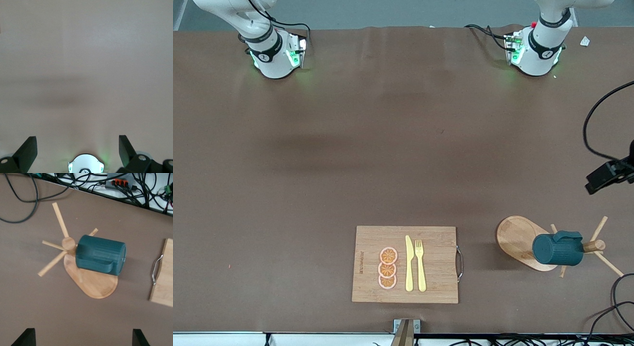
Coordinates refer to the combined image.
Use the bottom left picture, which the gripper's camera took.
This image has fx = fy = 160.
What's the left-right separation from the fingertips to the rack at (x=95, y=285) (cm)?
right 1.3 centimetres
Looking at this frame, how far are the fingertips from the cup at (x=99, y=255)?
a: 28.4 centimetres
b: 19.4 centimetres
b
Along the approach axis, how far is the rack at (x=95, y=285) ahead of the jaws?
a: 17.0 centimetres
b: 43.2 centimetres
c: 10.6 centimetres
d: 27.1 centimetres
b
